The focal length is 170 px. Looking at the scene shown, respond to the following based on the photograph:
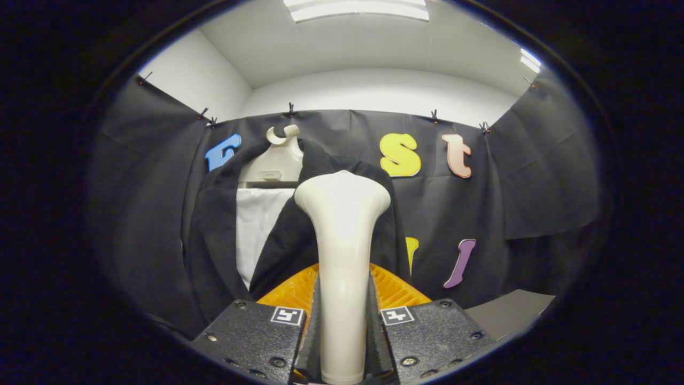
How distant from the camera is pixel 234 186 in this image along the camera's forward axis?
0.25 meters

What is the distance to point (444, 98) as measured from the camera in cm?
102.6

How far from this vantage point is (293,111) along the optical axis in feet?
2.75

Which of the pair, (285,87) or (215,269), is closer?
(215,269)

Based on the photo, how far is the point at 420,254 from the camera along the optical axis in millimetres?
612

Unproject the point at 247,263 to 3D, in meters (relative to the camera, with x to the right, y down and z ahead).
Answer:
(-0.150, 0.120, 0.206)

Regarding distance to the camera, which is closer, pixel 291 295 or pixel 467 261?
pixel 291 295

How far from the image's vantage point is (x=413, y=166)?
0.70 m

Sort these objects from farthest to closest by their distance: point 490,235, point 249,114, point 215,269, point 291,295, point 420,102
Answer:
point 249,114 > point 420,102 > point 490,235 > point 215,269 > point 291,295

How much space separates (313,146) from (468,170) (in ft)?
2.45

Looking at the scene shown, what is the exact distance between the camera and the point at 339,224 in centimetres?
12.2

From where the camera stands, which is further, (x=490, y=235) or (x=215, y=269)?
(x=490, y=235)

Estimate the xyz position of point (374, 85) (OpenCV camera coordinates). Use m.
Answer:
(0.241, -1.076, 1.179)

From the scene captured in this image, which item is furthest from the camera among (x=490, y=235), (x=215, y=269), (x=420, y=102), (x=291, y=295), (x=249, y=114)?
(x=249, y=114)

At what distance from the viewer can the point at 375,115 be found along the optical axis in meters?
0.80

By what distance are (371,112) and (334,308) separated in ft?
3.08

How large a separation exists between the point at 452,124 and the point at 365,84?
35.19 inches

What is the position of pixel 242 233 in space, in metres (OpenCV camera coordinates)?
(-0.165, 0.072, 0.229)

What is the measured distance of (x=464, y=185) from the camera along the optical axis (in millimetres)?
656

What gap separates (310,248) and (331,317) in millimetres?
125

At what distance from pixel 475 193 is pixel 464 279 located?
0.48 metres

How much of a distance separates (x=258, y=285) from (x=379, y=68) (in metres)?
1.99

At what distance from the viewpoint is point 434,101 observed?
103.0 centimetres
